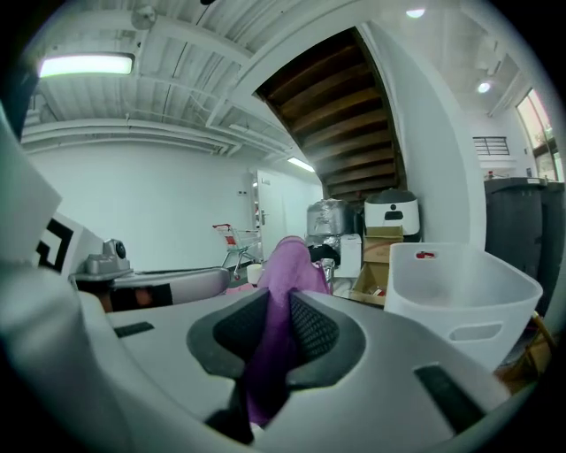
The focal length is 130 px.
Need to know how much deeper pixel (278, 149) is than pixel (343, 116).
=> 1.18 metres
Need to know how much deeper pixel (282, 152) is than pixel (327, 149).
=> 0.81 metres
Need to know how much deeper pixel (223, 166) is than pixel (167, 216).
=> 0.68 metres
